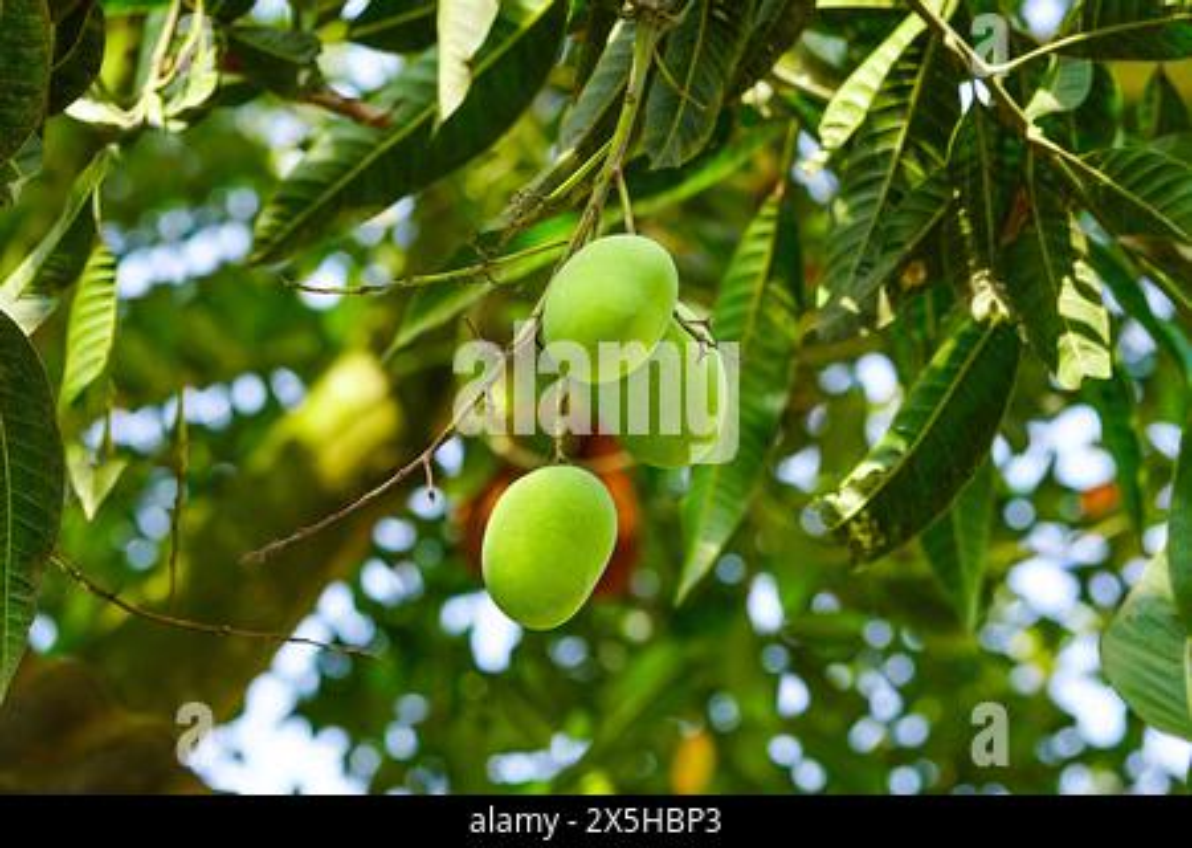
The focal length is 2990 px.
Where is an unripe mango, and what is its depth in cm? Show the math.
Location: (549, 544)
Edges: (517, 621), (578, 470)
Apparent span = sqrt((578 - 517)^2 + (621 - 470)^2) = 163 px
Real span ≈ 7.5 cm
Distance from the camera = focal length * real span / apparent span = 2990 * 7.5 / 163 = 137.6 cm
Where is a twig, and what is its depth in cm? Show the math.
Location: (533, 316)
Edges: (263, 560), (655, 25)
Apparent span = sqrt((655 - 263)^2 + (560 - 25)^2) = 663 px
Real span ≈ 33.0 cm
Distance from the camera = focal length * real span / apparent span = 2990 * 33.0 / 663 = 148.8 cm
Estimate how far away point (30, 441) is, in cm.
150.8
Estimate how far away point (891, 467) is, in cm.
176.5
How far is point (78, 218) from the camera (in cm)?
177.4
